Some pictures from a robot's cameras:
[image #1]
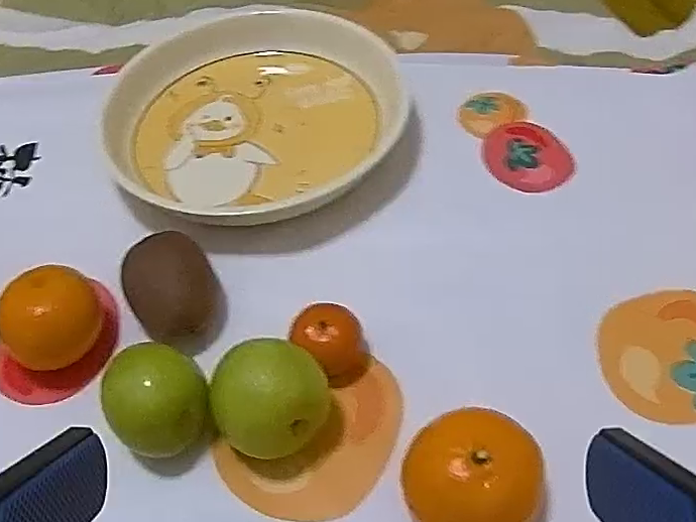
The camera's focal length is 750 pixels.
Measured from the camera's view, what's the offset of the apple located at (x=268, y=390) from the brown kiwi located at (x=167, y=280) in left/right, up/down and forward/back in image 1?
Right: 5.7 cm, down: 4.6 cm, back: 5.6 cm.
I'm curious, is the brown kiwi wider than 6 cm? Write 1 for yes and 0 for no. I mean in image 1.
0
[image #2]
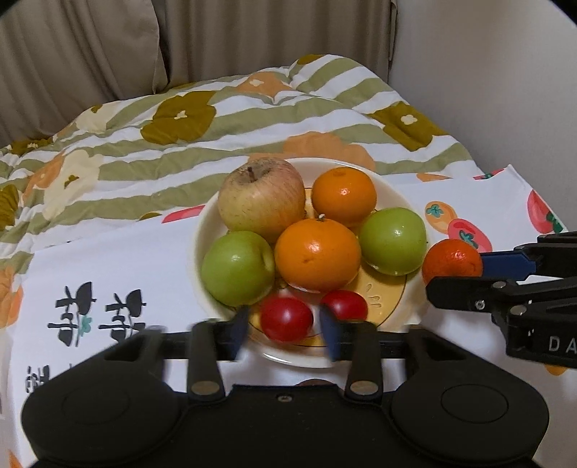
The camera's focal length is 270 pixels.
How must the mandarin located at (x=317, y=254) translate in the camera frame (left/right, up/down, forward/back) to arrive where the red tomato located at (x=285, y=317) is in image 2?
Left: 2.1 cm, down: 3.6 cm, back: 2.2 cm.
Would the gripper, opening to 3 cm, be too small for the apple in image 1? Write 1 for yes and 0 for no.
1
